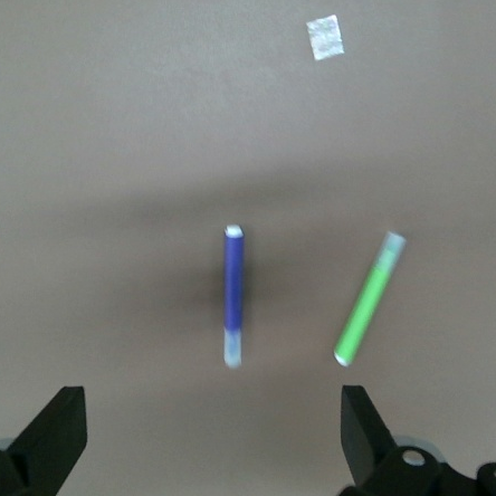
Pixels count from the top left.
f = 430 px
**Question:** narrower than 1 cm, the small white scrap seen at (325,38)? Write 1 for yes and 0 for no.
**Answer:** 0

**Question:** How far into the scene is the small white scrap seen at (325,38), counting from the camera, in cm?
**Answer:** 34

